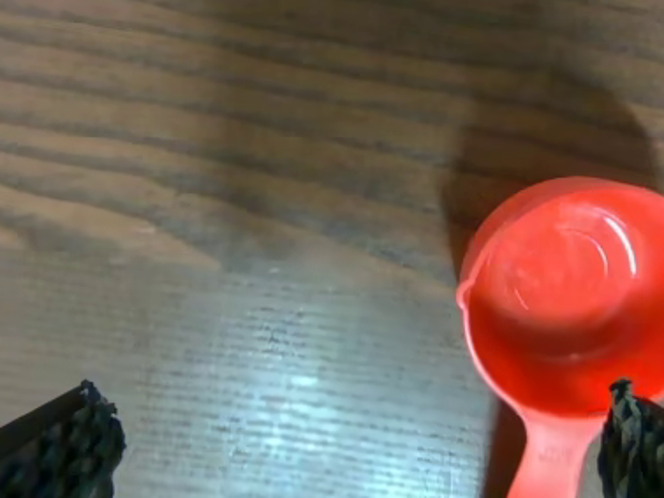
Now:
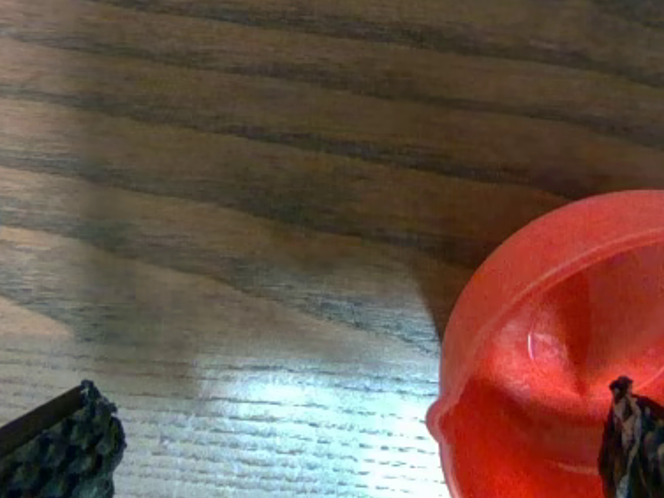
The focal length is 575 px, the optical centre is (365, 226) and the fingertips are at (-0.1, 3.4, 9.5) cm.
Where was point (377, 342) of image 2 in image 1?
[418, 278]
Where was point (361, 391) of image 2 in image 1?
[406, 311]
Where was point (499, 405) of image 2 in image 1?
[497, 318]
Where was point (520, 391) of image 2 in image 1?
[509, 309]
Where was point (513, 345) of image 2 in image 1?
[504, 280]
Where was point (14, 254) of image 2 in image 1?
[190, 211]
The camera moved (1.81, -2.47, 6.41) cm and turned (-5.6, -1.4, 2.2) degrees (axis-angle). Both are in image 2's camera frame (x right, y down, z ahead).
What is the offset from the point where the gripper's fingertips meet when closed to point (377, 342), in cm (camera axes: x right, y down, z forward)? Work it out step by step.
In image 1: (418, 278)
Lens distortion: small
Corrected for the turn = (418, 278) rotated by (5.6, 1.4, -2.2) degrees = (433, 219)
Shift in y = 219 - 342 = -123 px
Pixels from centre = 219 - 226 = -7 px
Depth = (focal length * move down - pixels from centre * move ahead) / shift = (575 * (-2.47) - (-7) * 6.41) / (-123) = (-1420.25 - (-44.87)) / (-123) = -1375.38 / (-123) = 11.2 cm
Right of the camera = (x - centre x) * depth / focal length = (377 - 365) * 11.2 / 575 = 0.2 cm
Down from the camera = (y - centre y) * depth / focal length = (342 - 226) * 11.2 / 575 = 2.3 cm
From the fingertips = (right, down, depth) - fingertips = (0.2, 2.3, 11.2) - (-0.1, 3.4, 9.5) = (0.3, -1.1, 1.7) cm
Is that point where the fingertips would close? no
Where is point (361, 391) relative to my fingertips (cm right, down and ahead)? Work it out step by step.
In image 1: (406, 311)
Lens distortion: small
Corrected for the turn = (406, 311) rotated by (5.6, 1.4, -2.2) degrees = (422, 252)
Shift in y = 252 - 391 = -139 px
Pixels from centre = 252 - 226 = 26 px
Depth = (focal length * move down - pixels from centre * move ahead) / shift = (575 * (-2.47) - 26 * 6.41) / (-139) = (-1420.25 - 166.66) / (-139) = -1586.91 / (-139) = 11.4 cm
Right of the camera = (x - centre x) * depth / focal length = (361 - 365) * 11.4 / 575 = -0.1 cm
Down from the camera = (y - centre y) * depth / focal length = (391 - 226) * 11.4 / 575 = 3.3 cm
From the fingertips = (right, down, depth) - fingertips = (-0.1, 3.3, 11.4) - (-0.1, 3.4, 9.5) = (0.0, -0.1, 1.9) cm
Is that point where the fingertips would close? no
